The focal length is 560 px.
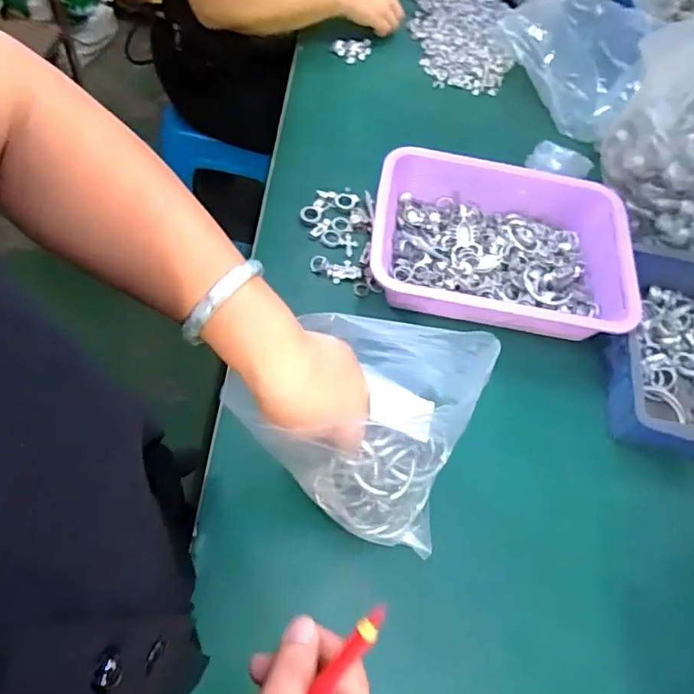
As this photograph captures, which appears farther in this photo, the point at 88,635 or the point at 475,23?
the point at 475,23

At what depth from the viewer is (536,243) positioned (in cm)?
69.6

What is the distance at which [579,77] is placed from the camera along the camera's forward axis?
2.978 feet

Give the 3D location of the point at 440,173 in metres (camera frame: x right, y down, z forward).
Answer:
(0.117, -0.217, 0.701)

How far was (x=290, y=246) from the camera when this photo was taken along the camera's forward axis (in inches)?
27.25

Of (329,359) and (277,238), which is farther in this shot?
(277,238)

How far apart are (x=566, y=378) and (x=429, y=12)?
0.69 metres

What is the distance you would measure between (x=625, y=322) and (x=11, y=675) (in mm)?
598

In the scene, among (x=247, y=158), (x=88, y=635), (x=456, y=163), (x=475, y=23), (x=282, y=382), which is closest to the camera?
(x=88, y=635)

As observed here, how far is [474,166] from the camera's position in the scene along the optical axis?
0.69 meters

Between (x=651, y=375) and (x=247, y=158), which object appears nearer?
(x=651, y=375)

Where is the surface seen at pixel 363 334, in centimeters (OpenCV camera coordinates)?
(1.2, -0.9, 42.1)

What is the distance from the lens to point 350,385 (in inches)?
15.03

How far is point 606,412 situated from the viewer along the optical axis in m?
0.63

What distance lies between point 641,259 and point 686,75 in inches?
8.29

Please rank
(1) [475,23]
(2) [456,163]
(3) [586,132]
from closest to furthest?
(2) [456,163] < (3) [586,132] < (1) [475,23]

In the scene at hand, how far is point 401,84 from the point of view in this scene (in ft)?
2.91

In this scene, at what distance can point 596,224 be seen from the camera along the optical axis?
70.5 cm

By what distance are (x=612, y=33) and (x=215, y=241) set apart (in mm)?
871

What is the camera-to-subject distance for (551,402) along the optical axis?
2.104 ft

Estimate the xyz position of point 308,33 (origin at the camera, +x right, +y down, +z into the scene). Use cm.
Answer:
(-6.1, -49.1, 87.5)

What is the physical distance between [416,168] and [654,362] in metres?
0.36
